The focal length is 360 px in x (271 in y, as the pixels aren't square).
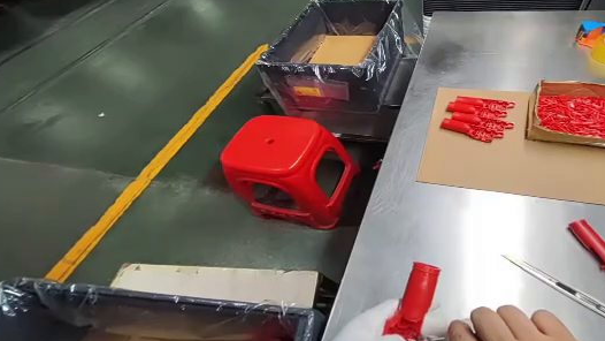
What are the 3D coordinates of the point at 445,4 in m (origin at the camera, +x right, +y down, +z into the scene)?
(0.567, -0.880, 1.267)

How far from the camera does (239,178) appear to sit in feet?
4.264

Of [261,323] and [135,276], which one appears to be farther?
[135,276]

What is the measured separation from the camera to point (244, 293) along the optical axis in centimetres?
91.6

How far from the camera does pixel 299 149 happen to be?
3.874ft

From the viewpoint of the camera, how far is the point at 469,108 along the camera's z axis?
690 mm

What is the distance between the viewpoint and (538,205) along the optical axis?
56.7 centimetres

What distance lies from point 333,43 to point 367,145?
0.597m

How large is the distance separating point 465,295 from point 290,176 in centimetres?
73.7

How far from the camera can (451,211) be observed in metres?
0.605

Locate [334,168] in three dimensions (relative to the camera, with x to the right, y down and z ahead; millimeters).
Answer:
(124, -12, 1400)

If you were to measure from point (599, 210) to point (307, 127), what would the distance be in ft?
2.846

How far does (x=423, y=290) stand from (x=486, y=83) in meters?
0.636

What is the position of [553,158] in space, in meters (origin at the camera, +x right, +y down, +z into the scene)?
(0.446, -0.023, 0.593)

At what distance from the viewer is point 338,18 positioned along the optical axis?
1.330m

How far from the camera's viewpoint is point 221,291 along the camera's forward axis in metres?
0.932

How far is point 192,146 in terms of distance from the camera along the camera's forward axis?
6.771ft

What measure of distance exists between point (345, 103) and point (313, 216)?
1.893ft

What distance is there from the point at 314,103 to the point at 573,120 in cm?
80.6
